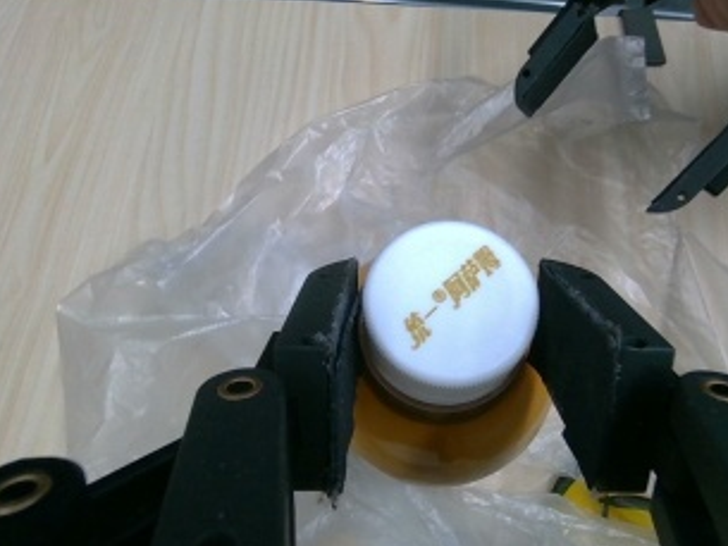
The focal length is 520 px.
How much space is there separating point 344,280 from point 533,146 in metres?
0.224

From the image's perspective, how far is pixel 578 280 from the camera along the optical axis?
0.296ft

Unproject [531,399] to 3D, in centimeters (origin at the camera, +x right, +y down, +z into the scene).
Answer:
(3.3, 2.5, 10.0)

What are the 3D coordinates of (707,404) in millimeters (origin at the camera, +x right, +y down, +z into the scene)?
(43, 17, 62)

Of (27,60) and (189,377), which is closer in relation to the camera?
(189,377)

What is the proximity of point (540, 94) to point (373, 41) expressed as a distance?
16.1 cm

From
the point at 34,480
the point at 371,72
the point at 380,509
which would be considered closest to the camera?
the point at 34,480

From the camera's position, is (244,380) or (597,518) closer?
(244,380)

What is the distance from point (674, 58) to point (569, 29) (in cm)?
17.4

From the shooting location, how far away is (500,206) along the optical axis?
0.272m

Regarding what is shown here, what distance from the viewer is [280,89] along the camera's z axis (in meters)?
0.313

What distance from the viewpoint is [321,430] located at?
7.5 centimetres

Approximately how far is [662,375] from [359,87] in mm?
275

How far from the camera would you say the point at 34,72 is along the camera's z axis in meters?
0.329

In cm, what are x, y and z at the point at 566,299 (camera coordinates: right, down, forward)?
(3.5, 0.4, 8.6)

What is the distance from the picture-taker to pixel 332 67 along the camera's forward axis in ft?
1.038

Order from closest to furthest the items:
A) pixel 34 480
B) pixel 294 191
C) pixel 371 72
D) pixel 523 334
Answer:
pixel 34 480 < pixel 523 334 < pixel 294 191 < pixel 371 72

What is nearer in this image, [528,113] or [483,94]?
[528,113]

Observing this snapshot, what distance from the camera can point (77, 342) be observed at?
217 mm

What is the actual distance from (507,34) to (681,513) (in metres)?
0.315

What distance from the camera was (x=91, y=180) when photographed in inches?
11.75

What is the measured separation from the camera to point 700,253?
10.00 inches
